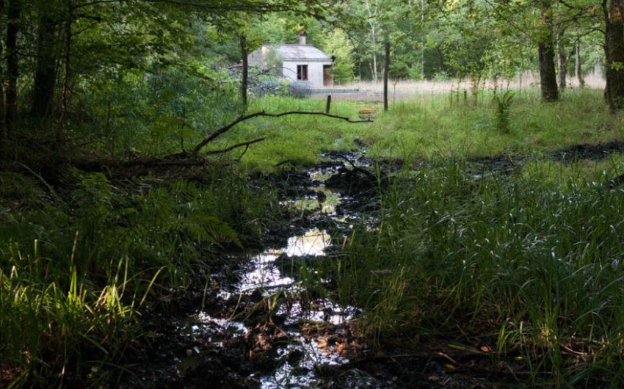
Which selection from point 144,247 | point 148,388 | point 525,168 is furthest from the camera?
point 525,168

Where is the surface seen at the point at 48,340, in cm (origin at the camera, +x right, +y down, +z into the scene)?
(-136, 75, 284)

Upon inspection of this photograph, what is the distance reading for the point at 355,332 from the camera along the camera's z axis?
11.3ft

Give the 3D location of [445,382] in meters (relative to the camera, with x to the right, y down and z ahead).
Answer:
(0.70, 0.98, 2.89)

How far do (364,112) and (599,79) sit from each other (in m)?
16.1

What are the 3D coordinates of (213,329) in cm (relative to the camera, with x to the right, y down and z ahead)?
(-62, 86, 349)

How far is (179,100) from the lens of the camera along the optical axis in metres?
12.1

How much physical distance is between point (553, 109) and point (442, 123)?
10.2ft

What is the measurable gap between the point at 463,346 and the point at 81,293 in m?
2.21

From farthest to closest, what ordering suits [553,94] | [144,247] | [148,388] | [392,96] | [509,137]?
[392,96]
[553,94]
[509,137]
[144,247]
[148,388]

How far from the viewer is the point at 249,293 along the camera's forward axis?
13.4ft

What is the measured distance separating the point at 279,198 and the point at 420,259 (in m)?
3.48

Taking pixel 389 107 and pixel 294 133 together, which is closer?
pixel 294 133

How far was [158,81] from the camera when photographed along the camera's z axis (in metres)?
12.2

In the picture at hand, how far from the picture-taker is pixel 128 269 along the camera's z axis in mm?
3718

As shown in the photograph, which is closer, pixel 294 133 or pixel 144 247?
pixel 144 247

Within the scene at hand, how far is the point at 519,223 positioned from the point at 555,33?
41.0ft

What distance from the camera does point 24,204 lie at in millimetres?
4778

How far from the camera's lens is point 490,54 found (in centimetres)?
1850

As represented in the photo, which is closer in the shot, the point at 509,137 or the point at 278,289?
the point at 278,289

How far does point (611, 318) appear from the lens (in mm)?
3194

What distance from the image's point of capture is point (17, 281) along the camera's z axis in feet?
9.86

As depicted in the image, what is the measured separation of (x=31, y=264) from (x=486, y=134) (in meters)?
10.7
